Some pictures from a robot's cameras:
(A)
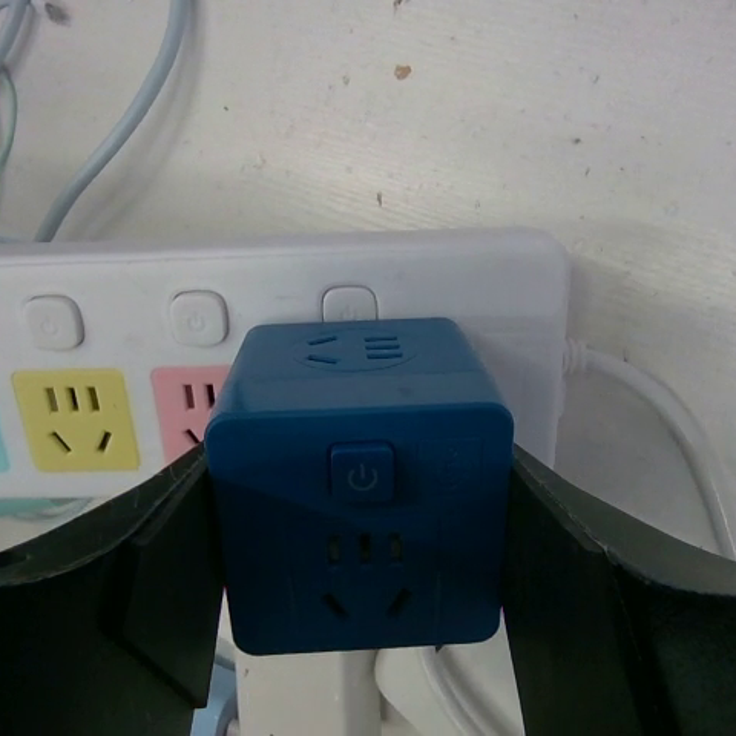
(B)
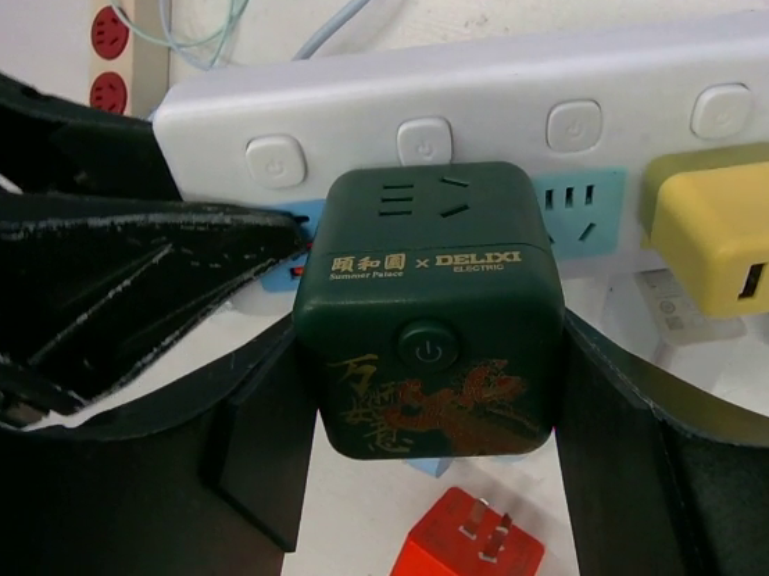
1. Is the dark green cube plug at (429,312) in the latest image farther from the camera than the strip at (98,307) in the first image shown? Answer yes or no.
No.
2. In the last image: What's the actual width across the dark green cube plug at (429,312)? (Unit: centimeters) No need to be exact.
Approx. 5 cm.
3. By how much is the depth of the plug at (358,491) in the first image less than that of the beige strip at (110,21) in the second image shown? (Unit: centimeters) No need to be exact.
26 cm.
